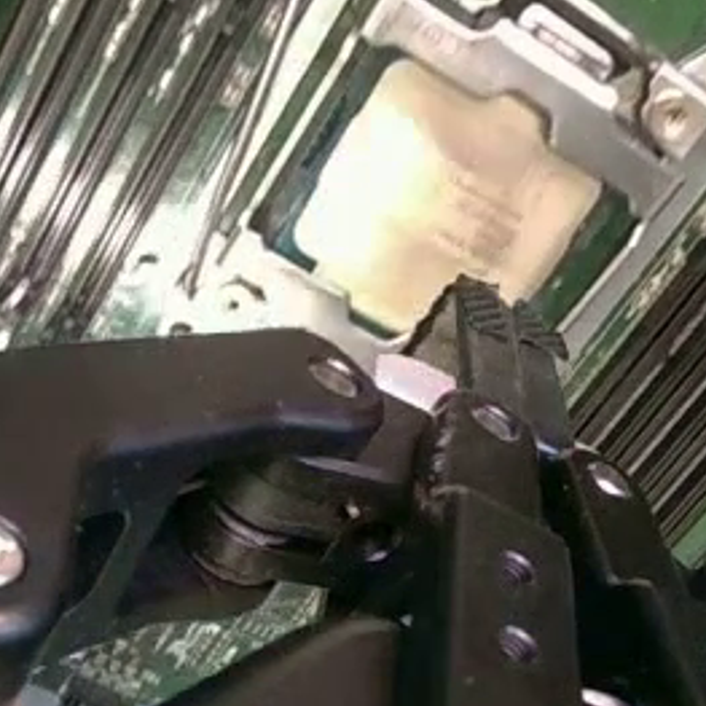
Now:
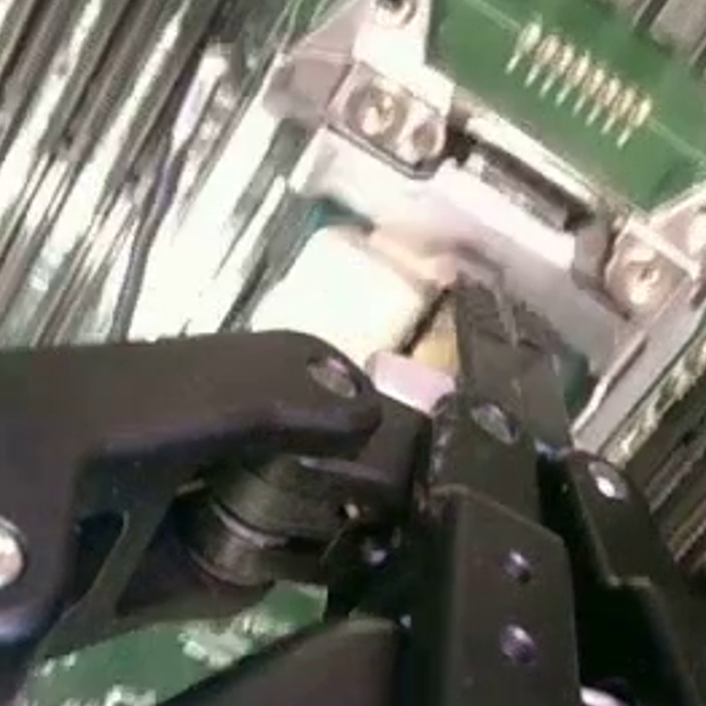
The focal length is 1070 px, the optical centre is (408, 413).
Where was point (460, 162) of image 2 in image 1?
[514, 17]
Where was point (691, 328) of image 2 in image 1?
out of view
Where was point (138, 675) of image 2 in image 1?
hidden
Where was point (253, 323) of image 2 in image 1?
[333, 158]
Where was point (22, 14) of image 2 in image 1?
out of view
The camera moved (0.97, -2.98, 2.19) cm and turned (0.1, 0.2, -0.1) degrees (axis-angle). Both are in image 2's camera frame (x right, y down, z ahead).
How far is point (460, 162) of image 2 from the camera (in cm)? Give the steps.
In image 1: (514, 17)
Lens distortion: small
With the camera's turn undone = (514, 17) rotated by (-0.1, -0.2, 0.1) degrees = (511, 19)
Parallax in y = 19 − 162 = -143 px
Pixels from centre = 19 − 413 = -394 px
Depth = (focal length × move down − pixels from centre × move ahead) ÷ parallax = (1070 × (-2.98) − (-394) × 2.19) ÷ (-143) = (-3188.6 − (-862.86)) ÷ (-143) = -2325.74 ÷ (-143) = 16.3 cm
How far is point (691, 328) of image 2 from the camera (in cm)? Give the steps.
In image 1: out of view, so can't triangulate
Depth ≈ 16.7 cm
